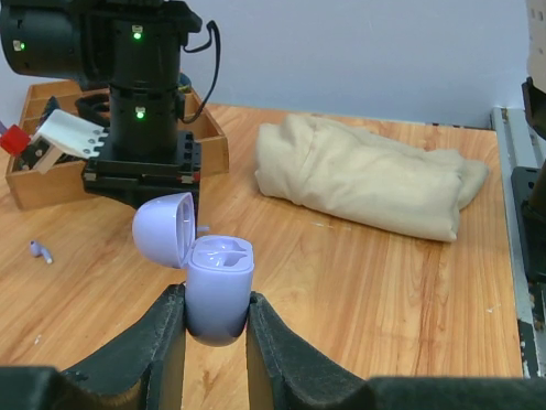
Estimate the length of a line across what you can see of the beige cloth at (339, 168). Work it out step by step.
Real size ~ 23.1 cm
Endpoints: (257, 148), (469, 202)
Size in the image = sqrt((469 - 257)**2 + (202 - 148)**2) = 219 px
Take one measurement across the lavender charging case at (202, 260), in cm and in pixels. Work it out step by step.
Real size ~ 4.8 cm
Endpoints: (163, 196), (244, 326)
Size in the image = sqrt((244 - 163)**2 + (326 - 196)**2) = 153 px
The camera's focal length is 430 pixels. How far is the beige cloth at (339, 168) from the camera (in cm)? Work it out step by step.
Distance from the camera = focal length * real size / size in the image = 430 * 23.1 / 219 = 45.4 cm
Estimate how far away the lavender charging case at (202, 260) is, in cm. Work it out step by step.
Distance from the camera = focal length * real size / size in the image = 430 * 4.8 / 153 = 13.5 cm
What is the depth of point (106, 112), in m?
0.570
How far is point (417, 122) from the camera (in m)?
0.716
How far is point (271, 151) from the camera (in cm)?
48.3
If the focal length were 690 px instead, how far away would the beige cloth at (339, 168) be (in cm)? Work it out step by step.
Distance from the camera = focal length * real size / size in the image = 690 * 23.1 / 219 = 72.8 cm
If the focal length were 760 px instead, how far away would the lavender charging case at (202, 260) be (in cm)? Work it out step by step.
Distance from the camera = focal length * real size / size in the image = 760 * 4.8 / 153 = 23.8 cm
